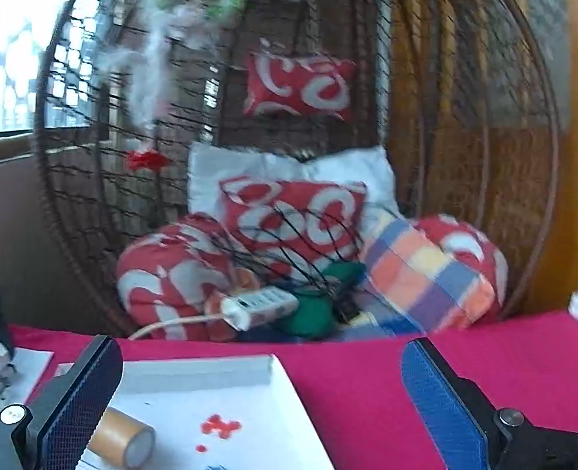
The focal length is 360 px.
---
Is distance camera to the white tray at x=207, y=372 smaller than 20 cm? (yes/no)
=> No.
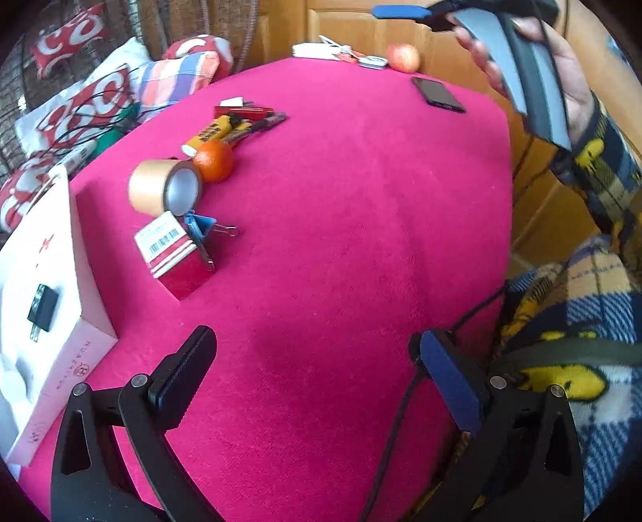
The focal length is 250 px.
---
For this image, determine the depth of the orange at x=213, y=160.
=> Around 19.9 cm.
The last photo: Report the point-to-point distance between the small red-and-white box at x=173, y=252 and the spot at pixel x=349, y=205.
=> Around 14.4 cm.
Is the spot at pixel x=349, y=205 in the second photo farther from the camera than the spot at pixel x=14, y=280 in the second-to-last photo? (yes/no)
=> No.
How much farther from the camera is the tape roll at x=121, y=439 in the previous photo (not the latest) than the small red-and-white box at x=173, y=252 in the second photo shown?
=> 10.2 cm.
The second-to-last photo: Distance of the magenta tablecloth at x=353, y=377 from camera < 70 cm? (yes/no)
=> Yes.
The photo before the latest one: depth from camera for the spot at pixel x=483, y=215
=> Around 76.9 cm.
